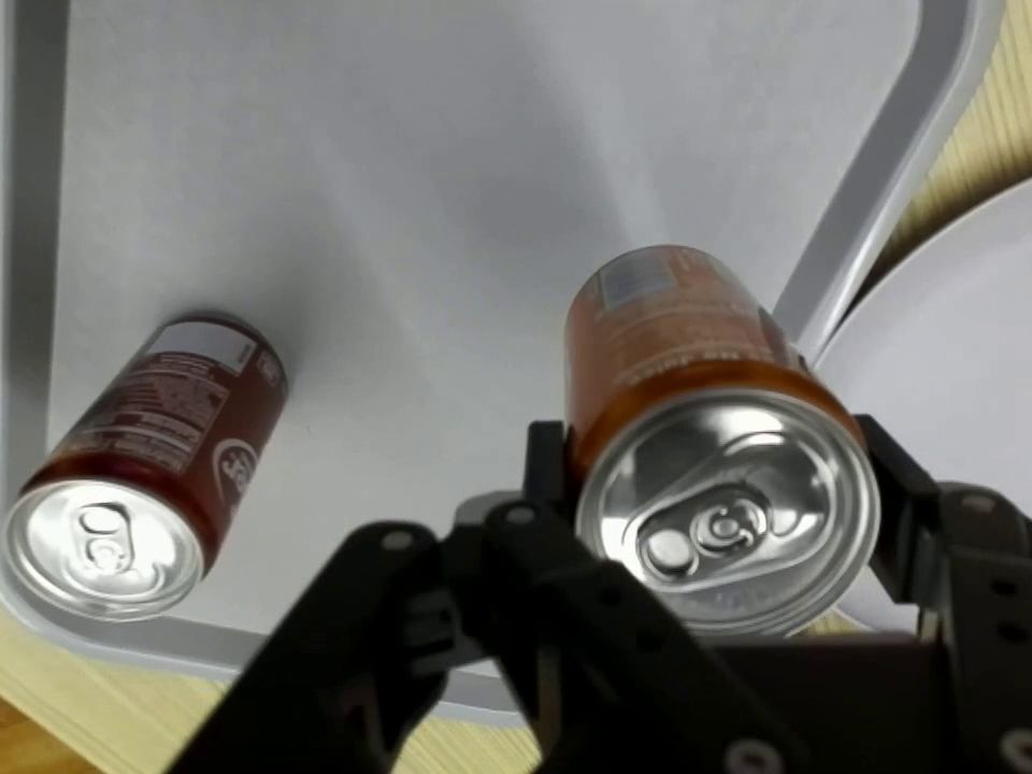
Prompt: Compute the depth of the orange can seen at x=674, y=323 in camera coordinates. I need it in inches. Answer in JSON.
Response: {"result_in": 6.4}

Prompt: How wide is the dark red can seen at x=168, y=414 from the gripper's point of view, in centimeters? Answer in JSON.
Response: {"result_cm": 5.7}

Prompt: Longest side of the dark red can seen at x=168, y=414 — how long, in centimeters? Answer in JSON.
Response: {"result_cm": 11.3}

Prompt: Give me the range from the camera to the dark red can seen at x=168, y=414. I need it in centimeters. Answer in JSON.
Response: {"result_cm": 24.3}

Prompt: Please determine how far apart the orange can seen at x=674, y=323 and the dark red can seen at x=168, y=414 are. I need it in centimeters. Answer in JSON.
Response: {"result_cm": 16.8}

